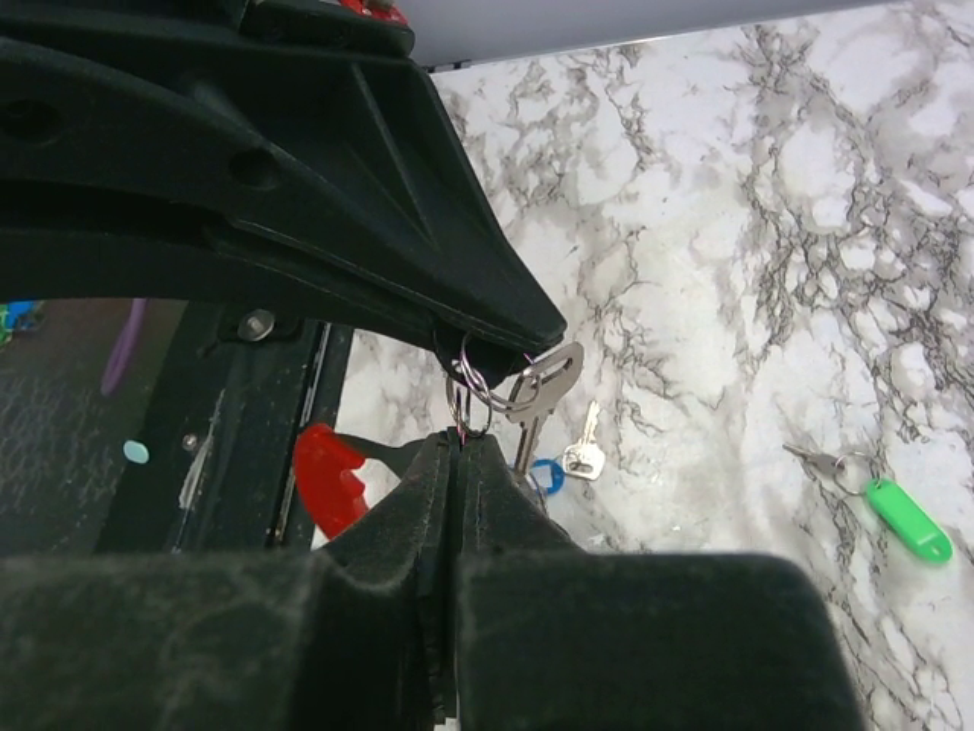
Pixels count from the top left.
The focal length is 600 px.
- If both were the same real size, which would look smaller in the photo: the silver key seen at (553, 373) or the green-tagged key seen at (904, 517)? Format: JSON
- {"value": "the green-tagged key"}
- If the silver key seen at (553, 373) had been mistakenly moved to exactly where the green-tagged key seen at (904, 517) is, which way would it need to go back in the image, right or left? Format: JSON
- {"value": "left"}
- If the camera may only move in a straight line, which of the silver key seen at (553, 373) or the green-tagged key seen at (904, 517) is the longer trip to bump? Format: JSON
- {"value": "the green-tagged key"}
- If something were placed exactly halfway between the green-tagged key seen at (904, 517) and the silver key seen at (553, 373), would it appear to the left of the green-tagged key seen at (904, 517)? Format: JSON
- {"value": "yes"}
